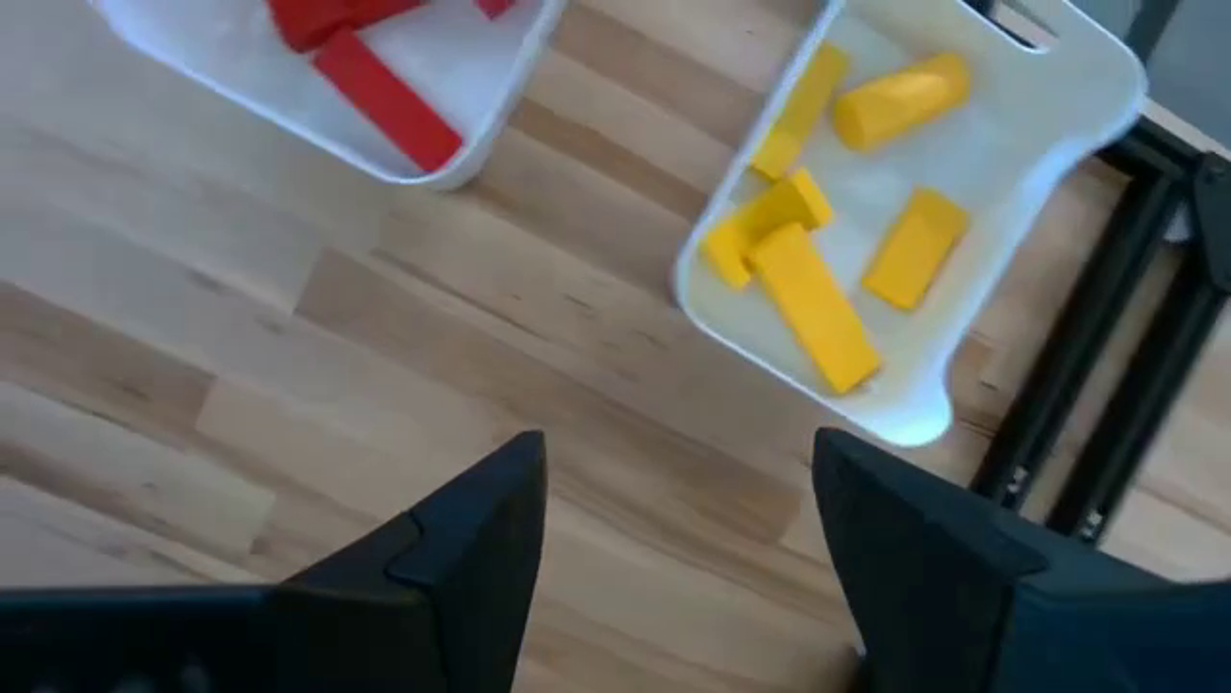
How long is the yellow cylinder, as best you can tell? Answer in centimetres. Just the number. 7.3
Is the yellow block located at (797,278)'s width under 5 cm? yes
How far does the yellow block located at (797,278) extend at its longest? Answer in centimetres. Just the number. 9.4
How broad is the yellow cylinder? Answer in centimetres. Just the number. 2.8
